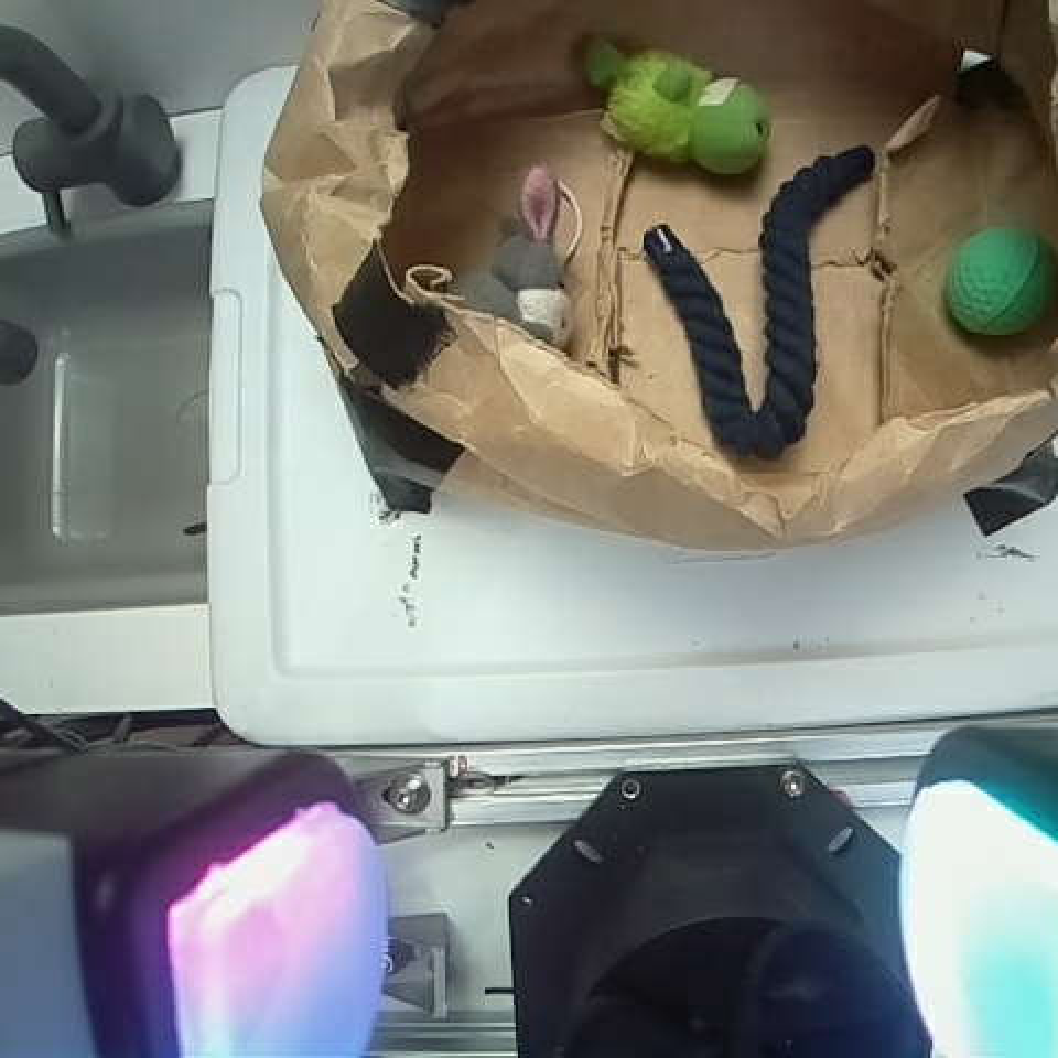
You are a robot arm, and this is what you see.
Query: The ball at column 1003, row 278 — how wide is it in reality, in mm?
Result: Something like 38mm.
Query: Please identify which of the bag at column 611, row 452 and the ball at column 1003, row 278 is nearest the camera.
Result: The bag is closer.
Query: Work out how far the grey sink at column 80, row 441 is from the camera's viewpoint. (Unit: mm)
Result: 323mm from the camera.
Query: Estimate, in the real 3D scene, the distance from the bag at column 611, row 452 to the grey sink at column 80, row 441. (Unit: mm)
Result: Approximately 294mm.
